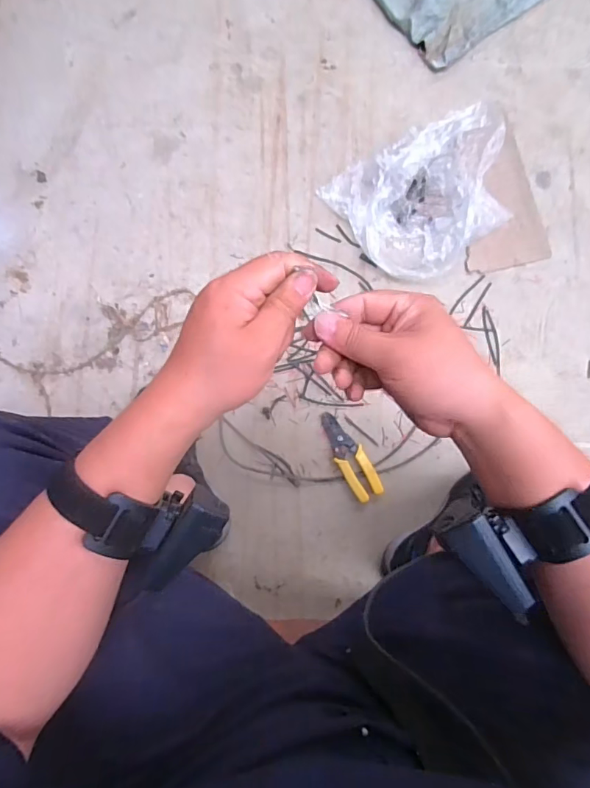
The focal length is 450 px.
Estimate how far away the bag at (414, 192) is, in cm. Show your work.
Endpoints: (349, 226), (505, 122)
Actual size ~ 32.5 cm
Size in pixels = sqrt((505 - 349)**2 + (226 - 122)**2) = 187 px
Distance from the camera = focal length * actual size / size in pixels = 450 * 32.5 / 187 = 78.2 cm
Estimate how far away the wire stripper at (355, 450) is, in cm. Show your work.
Endpoints: (321, 414), (369, 498)
Actual size ~ 16.8 cm
Size in pixels = sqrt((369 - 321)**2 + (498 - 414)**2) = 97 px
Distance from the camera = focal length * actual size / size in pixels = 450 * 16.8 / 97 = 77.9 cm
